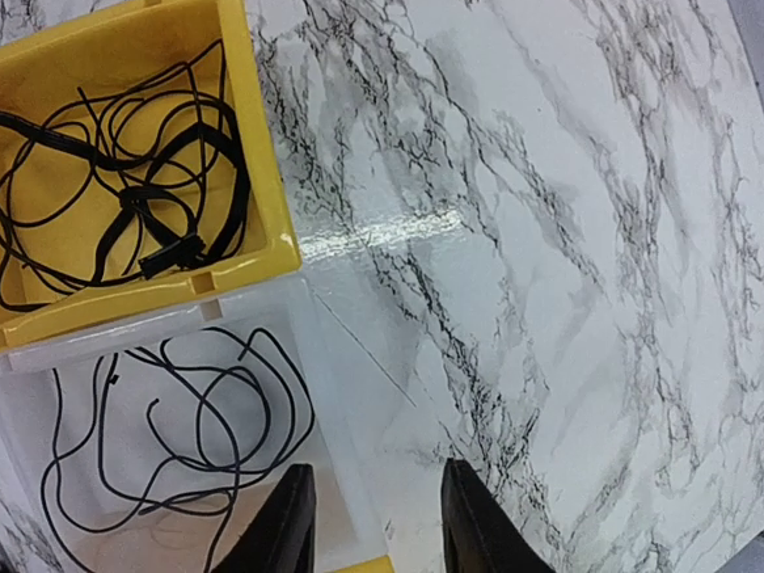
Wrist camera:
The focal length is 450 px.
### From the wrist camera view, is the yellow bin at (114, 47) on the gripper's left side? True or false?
true

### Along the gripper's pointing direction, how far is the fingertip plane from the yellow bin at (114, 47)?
11.7 cm

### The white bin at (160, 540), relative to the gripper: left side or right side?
left

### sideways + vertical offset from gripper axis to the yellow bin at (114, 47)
left 11.1 cm, then up 9.8 cm

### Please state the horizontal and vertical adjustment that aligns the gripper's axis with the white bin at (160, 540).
left 10.3 cm, then down 10.6 cm

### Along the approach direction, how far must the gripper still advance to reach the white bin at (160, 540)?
3.0 cm

